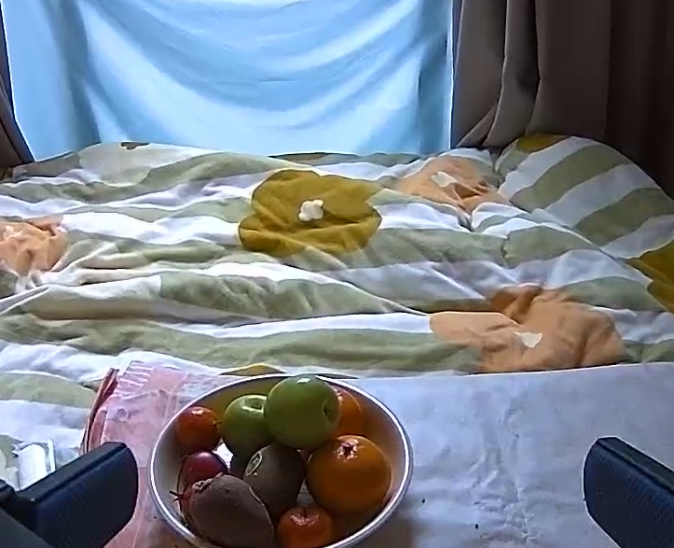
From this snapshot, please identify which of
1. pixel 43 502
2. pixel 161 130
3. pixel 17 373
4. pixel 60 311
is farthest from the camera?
pixel 161 130

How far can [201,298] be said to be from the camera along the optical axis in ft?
3.526

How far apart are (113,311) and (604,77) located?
1.161 meters

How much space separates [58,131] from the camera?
1.749m

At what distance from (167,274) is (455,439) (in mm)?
666

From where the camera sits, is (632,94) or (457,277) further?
(632,94)

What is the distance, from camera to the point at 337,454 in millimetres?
482

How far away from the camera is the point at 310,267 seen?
1.155 metres

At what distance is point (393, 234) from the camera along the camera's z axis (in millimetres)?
1159

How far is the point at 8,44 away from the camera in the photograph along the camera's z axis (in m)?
1.599

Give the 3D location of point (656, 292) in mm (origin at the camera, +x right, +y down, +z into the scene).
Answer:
(535, 29, 1082)

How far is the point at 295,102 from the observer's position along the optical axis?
1.750m

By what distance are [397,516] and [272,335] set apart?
0.541 m

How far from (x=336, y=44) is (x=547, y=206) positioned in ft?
2.296

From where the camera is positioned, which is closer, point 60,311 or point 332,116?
point 60,311

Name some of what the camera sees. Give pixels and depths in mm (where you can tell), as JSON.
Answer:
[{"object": "floral striped duvet", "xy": [222, 277], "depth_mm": 1106}, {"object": "small red fruit", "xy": [203, 466]}, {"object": "white cloth", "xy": [511, 483], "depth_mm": 524}, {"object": "metal bowl", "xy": [401, 464], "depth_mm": 504}, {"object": "pink printed cloth", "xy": [129, 399], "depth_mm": 612}]

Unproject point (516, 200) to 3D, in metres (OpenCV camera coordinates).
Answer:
(0.373, -0.154, 1.412)

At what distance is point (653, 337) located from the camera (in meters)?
0.969
